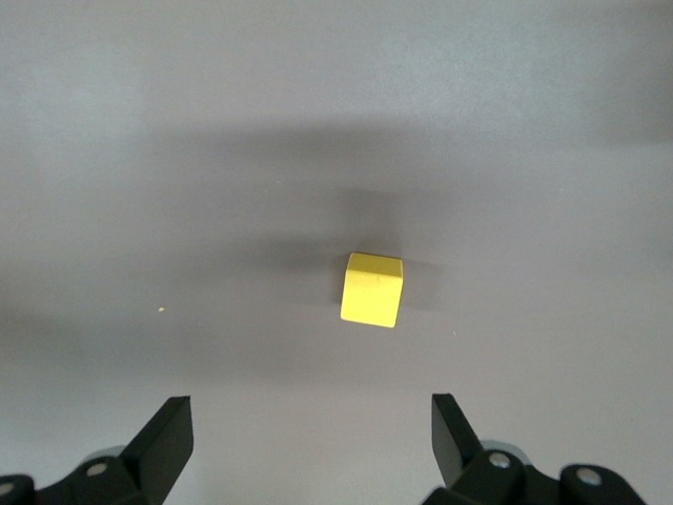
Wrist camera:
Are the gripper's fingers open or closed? Open
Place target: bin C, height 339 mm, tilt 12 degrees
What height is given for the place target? 339 mm
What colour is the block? Yellow
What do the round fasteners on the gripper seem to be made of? Metal
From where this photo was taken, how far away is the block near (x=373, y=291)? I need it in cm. 35.8
